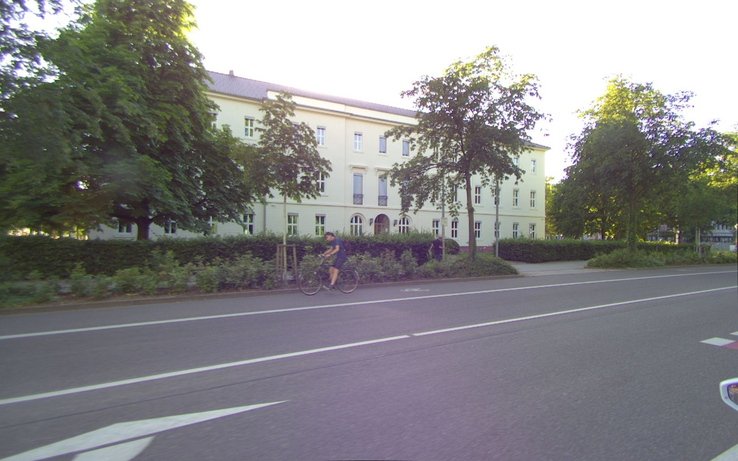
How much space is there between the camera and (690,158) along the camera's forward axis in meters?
20.7

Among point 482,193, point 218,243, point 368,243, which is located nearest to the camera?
point 218,243

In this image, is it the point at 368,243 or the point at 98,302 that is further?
the point at 368,243

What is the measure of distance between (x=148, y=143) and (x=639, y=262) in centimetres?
2856

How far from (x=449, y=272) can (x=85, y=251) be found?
13783mm

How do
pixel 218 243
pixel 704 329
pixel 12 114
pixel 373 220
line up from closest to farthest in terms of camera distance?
pixel 704 329 → pixel 12 114 → pixel 218 243 → pixel 373 220

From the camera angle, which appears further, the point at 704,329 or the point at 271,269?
the point at 271,269

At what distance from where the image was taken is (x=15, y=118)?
970cm

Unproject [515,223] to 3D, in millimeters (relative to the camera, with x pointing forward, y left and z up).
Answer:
(47942, -18172, 1144)

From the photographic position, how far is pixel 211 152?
21733mm

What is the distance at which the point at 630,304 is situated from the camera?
833cm

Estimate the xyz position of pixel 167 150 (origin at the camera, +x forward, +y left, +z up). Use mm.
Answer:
(17909, 9695, 3761)

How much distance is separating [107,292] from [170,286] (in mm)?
1436

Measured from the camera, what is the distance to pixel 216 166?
66.3 feet

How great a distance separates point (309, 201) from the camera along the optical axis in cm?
3501

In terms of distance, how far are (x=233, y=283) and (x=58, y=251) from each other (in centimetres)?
737

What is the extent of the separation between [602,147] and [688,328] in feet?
61.7

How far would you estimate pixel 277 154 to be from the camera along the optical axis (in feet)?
41.3

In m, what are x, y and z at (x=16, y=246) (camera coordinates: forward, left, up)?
(12.75, 11.98, -0.44)

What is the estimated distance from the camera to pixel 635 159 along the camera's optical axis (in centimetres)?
2132

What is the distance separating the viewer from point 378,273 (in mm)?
13657

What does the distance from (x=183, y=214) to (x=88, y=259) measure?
19.4 ft

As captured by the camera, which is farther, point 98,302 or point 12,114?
point 12,114
